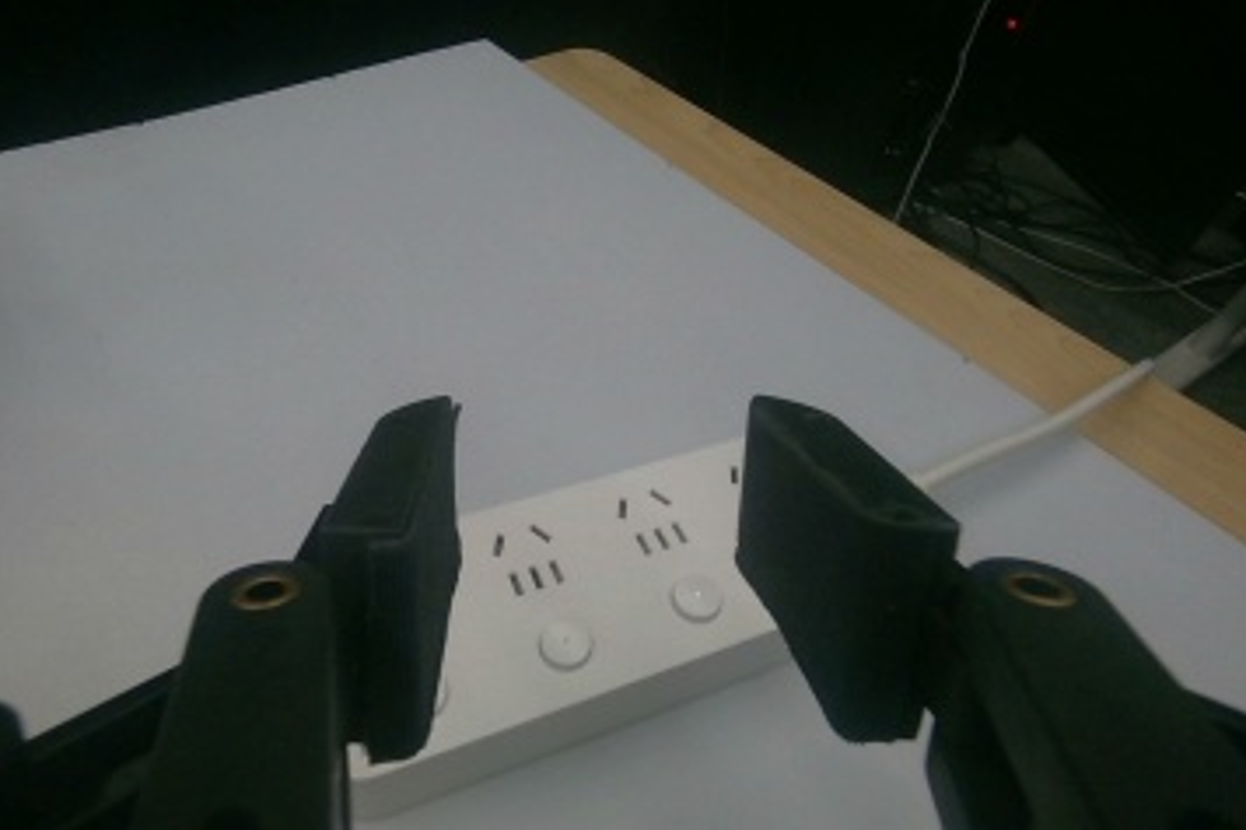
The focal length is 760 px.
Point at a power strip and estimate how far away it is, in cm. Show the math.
Position in the image: (607, 614)
Opposite edges: (501, 507), (588, 736)
Span in pixels = sqrt((588 - 501)**2 + (736 - 507)**2) = 245 px
True span ~ 7.1 cm
Distance = focal length * true span / span in pixels = 760 * 7.1 / 245 = 22.0 cm
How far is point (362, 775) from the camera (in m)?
0.185
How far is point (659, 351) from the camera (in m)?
0.340
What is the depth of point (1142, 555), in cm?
27.6
